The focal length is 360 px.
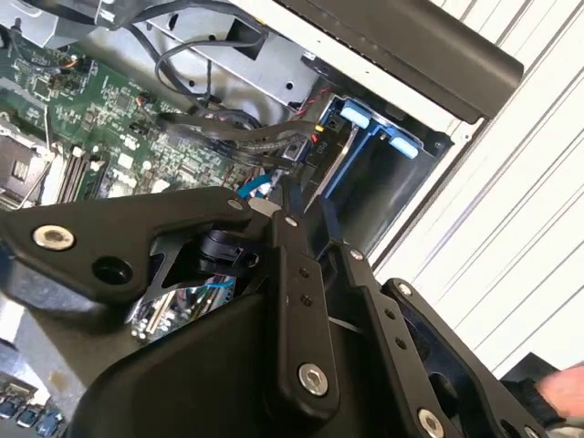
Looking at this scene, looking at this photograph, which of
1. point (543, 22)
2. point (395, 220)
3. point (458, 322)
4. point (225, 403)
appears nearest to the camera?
point (225, 403)

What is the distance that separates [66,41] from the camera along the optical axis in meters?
0.264

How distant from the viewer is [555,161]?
13.57 inches

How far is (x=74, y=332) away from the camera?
2.57 inches

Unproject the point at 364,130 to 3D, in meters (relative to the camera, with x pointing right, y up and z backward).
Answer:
(0.048, 0.057, -0.234)

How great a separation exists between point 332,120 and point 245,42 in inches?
3.52

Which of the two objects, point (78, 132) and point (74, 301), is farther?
point (78, 132)

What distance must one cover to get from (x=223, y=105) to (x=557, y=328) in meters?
0.445

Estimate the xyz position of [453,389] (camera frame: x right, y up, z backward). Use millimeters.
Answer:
(43, -45, -93)

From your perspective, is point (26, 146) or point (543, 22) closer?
point (543, 22)

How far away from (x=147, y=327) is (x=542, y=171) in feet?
1.489

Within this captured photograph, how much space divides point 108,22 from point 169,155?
171mm

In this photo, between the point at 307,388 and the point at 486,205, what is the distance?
14.40 inches

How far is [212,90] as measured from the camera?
339mm

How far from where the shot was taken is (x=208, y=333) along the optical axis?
73 millimetres

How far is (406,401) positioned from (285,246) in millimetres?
51

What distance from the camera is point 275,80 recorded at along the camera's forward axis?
24.9 centimetres

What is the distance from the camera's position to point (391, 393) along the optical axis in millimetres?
71

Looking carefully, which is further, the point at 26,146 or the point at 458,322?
the point at 458,322

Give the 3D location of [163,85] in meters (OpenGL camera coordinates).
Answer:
(-0.121, 0.126, -0.342)

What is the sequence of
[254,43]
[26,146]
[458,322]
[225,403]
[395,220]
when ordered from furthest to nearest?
[458,322] > [26,146] > [254,43] > [395,220] > [225,403]

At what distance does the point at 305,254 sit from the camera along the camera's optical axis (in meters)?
0.104

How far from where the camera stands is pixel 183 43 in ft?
0.810
